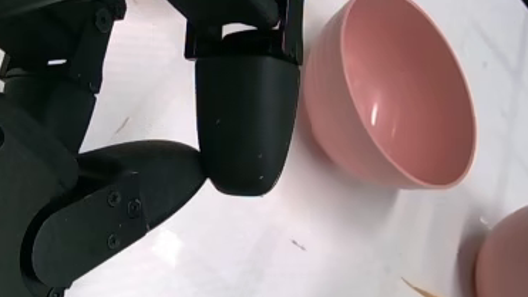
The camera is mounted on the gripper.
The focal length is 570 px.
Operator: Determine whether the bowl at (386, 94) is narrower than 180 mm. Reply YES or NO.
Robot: YES
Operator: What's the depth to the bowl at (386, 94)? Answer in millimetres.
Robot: 370 mm
